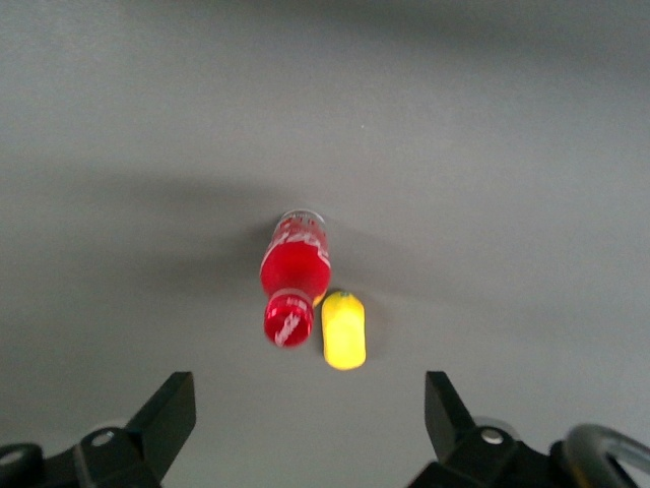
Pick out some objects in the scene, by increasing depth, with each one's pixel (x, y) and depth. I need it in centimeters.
- red soda bottle: [296, 269], 25.9 cm
- yellow toy corn: [342, 313], 36.9 cm

